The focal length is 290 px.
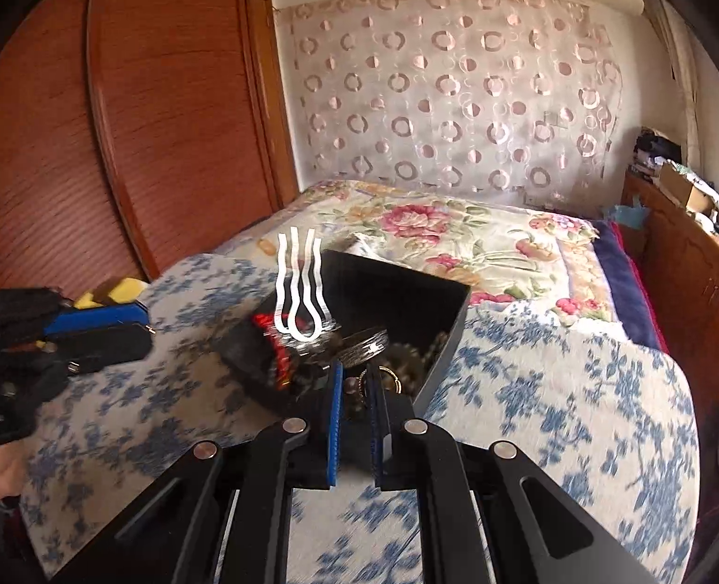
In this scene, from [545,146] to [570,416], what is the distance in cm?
188.0

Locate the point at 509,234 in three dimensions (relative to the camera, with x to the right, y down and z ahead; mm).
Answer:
(542, -211, 925)

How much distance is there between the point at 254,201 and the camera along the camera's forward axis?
45.59 inches

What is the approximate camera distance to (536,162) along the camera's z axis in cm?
145.8

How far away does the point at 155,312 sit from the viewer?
297mm

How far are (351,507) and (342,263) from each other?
0.18 metres

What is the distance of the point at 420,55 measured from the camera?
1.32m

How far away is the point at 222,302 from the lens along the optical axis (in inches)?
11.65

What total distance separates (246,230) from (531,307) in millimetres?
960

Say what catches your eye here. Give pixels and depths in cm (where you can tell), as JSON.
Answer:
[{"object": "black open box", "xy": [403, 283], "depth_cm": 21.0}, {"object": "gold ring", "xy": [391, 377]}, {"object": "wooden headboard", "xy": [122, 147]}]

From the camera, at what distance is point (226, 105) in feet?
2.84

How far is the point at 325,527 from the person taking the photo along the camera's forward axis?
120 millimetres

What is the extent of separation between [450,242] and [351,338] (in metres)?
0.78

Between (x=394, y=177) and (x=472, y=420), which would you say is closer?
(x=472, y=420)

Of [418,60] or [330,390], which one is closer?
[330,390]

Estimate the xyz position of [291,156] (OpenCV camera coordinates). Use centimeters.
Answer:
(-53.6, -107.8, 207.0)

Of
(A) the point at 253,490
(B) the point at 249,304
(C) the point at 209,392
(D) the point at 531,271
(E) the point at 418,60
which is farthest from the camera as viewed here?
(E) the point at 418,60

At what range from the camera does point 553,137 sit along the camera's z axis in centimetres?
129.9
